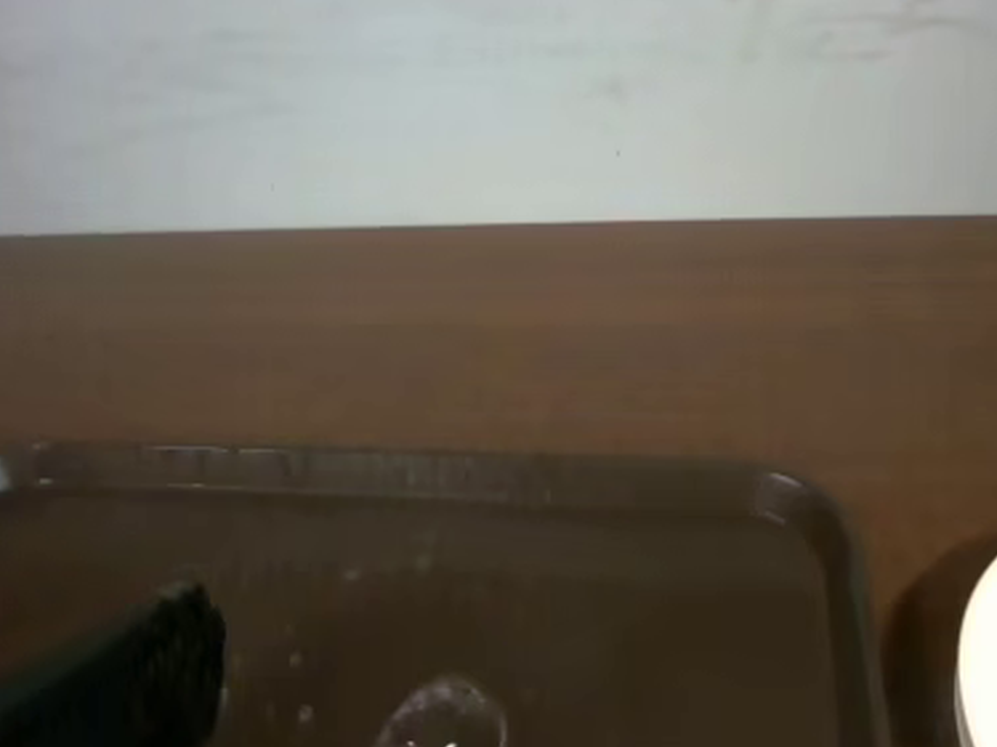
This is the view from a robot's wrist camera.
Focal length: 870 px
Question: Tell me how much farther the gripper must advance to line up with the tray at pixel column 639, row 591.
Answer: 17.7 centimeters.

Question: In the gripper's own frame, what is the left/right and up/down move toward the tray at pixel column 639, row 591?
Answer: Right: 0.3 centimeters, then down: 15.6 centimeters.

